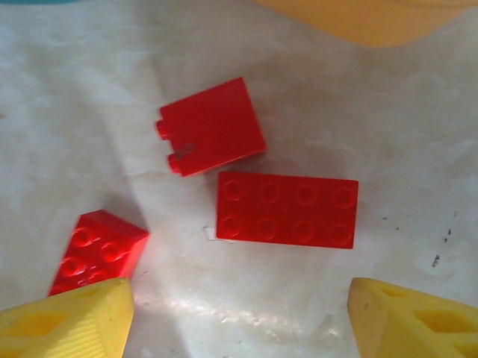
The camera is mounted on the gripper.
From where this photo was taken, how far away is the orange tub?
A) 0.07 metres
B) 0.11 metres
B
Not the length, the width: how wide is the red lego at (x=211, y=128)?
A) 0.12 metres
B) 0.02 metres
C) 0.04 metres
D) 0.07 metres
C
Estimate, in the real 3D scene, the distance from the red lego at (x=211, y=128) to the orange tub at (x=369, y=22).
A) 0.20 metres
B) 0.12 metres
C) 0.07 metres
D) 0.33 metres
C
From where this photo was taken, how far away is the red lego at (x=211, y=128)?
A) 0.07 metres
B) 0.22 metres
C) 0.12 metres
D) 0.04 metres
C
